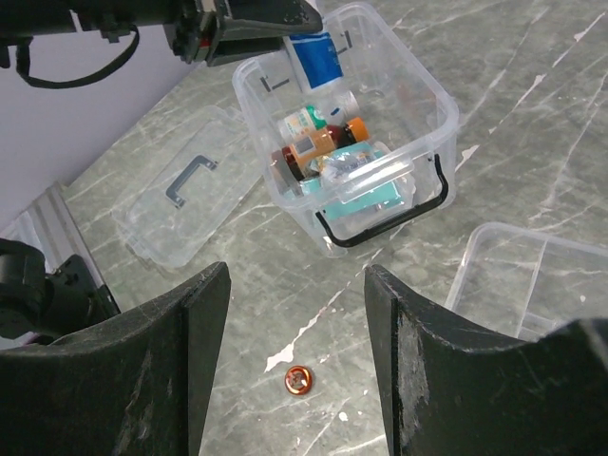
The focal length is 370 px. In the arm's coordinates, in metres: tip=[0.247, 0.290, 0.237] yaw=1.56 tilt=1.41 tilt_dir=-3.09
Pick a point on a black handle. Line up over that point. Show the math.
Black handle: at (419, 209)
Spot straight below the gripper: (396, 360)
Gap right in the picture ≈ 0.043 m
Gap up in the picture ≈ 0.107 m
Picture right, in the arm's axes = (cos(yaw), sin(yaw)) = (cos(1.56), sin(1.56)) = (0.011, 1.000)
Picture up, in the arm's axes = (-sin(yaw), cos(yaw)) = (-1.000, 0.011)
Move = gap right * picture right + gap up * picture up = 0.043 * (0.011, 1.000) + 0.107 * (-1.000, 0.011) = (-0.107, 0.044) m
Target = tip + move = (0.247, 0.290) + (-0.107, 0.044) = (0.140, 0.334) m
Length of the move = sqrt((-0.107)^2 + 0.044^2) = 0.116 m
Lined up already (within 0.02 m)? 0.116 >= 0.02, so no
